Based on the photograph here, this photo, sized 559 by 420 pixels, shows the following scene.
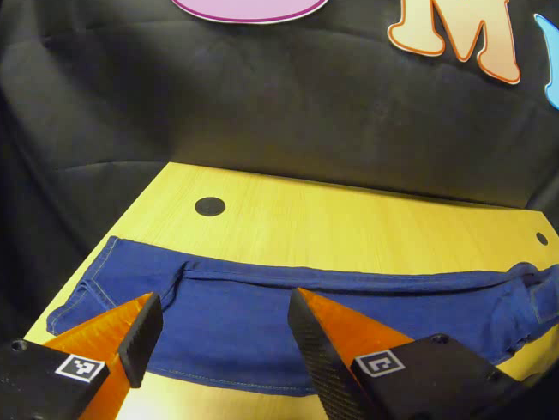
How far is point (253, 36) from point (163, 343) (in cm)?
46.7

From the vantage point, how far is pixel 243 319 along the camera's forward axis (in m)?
0.28

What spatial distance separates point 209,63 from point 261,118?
0.436ft

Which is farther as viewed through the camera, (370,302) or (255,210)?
(255,210)

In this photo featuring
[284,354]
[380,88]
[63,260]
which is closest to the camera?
[284,354]

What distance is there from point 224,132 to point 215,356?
391 millimetres

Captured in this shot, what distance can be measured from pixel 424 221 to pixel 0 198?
946 mm

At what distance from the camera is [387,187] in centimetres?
50.5

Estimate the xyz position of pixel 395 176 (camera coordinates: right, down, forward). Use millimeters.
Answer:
(223, -65, 486)

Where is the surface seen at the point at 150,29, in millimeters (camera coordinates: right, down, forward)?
(-194, -332, 317)

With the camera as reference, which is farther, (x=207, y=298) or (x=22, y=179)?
(x=22, y=179)

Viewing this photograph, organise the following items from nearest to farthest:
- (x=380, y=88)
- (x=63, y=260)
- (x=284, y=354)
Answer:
(x=284, y=354)
(x=380, y=88)
(x=63, y=260)

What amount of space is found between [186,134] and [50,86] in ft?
1.14

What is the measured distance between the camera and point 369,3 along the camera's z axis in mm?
271

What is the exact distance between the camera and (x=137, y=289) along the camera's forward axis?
0.29m

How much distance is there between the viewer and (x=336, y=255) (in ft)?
1.29

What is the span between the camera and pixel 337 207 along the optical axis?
48.1 centimetres

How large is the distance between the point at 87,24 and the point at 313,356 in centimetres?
60.5

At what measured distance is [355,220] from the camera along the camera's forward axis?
458 mm

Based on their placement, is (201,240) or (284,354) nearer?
(284,354)

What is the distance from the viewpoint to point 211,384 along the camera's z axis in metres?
0.21

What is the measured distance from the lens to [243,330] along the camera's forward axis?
0.885 ft

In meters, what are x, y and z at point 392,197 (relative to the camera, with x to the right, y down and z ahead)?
(0.227, -0.022, 0.516)
